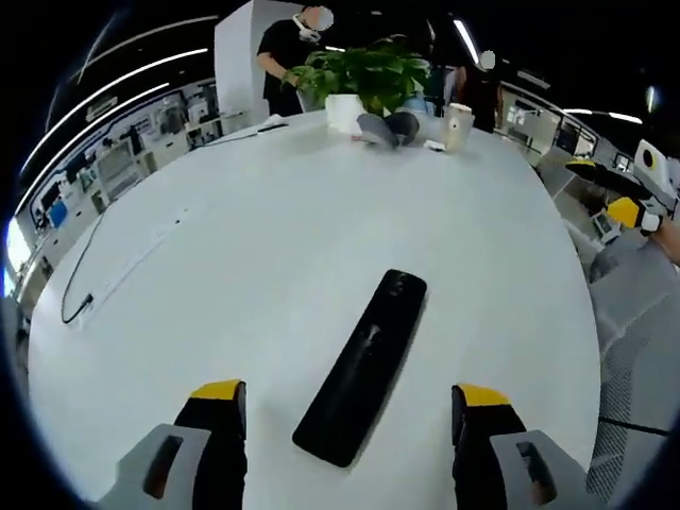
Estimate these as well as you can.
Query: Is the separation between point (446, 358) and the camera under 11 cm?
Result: no
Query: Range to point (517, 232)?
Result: 26.4 cm or so.
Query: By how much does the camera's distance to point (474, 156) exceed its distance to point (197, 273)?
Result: By about 31.1 cm.
